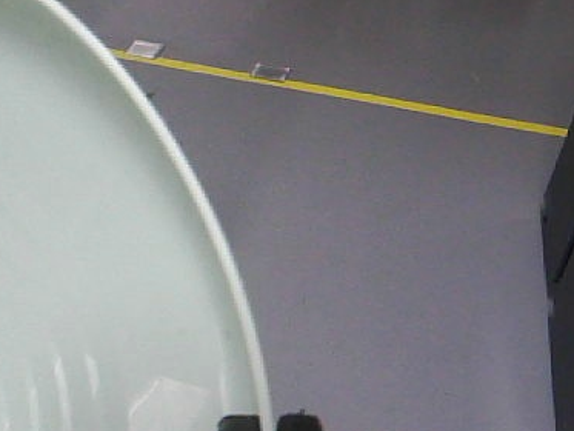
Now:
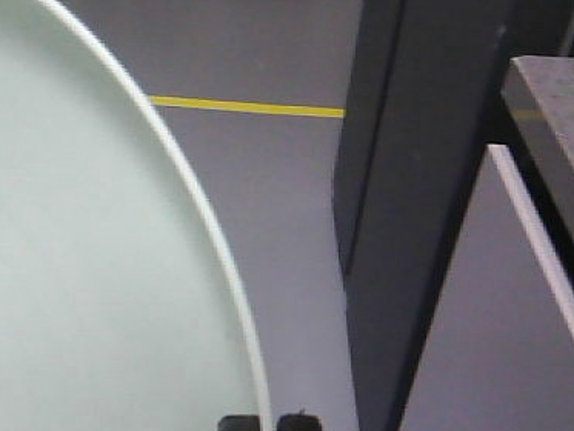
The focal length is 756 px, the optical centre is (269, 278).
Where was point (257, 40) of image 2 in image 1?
[472, 54]
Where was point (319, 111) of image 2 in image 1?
[533, 127]
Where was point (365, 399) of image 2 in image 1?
[566, 397]
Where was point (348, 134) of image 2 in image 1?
[573, 148]
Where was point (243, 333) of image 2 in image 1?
moved
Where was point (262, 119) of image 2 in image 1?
[473, 128]
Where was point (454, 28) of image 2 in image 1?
out of view
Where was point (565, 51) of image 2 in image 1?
out of view
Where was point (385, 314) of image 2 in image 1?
out of view
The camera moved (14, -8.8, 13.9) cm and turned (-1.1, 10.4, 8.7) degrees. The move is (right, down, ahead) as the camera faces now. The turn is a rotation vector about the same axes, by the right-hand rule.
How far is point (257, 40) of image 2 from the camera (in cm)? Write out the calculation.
In image 1: (472, 54)
Lens distortion: small
Corrected for the turn = (472, 54) rotated by (1.1, -10.4, -8.7) degrees = (295, 27)
Disparity in x = 295 - 257 = 38 px
Pixels from centre = 295 - 269 = 26 px
Depth = (focal length * move right - pixels from centre * move ahead) / disparity = (756 * 14 - 26 * 13.9) / 38 = (10584 - 361.4) / 38 = 10222.6 / 38 = 269.0 cm
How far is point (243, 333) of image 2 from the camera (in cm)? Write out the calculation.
In image 1: it moved, so can't triangulate
Depth: about 11.9 cm
